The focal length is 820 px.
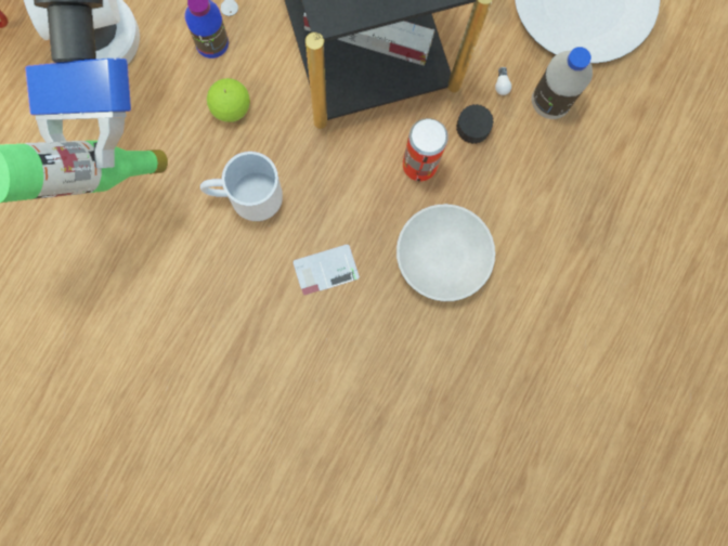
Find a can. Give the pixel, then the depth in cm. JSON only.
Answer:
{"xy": [425, 148], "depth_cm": 110.3}

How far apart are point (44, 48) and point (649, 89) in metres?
0.932

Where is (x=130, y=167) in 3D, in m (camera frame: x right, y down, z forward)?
(-0.276, -0.125, 0.969)

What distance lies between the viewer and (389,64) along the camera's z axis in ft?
4.112

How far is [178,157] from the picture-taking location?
1.230 metres

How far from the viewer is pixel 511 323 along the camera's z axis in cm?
120.1

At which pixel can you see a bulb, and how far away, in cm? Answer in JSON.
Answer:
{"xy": [503, 81], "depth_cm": 124.0}

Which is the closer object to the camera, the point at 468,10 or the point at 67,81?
the point at 67,81

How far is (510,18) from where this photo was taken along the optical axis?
128.3 cm

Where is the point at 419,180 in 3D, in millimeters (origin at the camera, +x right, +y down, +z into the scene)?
(83, -138, 1224)

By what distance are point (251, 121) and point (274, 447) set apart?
19.14 inches

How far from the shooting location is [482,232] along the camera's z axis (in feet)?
3.920

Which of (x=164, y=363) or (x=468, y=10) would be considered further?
(x=468, y=10)

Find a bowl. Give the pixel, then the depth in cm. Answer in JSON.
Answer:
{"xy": [445, 252], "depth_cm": 121.2}

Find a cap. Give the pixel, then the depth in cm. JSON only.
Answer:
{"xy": [475, 124], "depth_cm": 122.2}

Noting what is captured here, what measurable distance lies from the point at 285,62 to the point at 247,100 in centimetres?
10.2

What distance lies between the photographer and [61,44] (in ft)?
2.919

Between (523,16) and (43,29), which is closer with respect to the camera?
(43,29)

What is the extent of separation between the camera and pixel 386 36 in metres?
1.215

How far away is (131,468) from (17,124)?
21.33 inches

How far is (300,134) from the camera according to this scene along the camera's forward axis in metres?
1.241
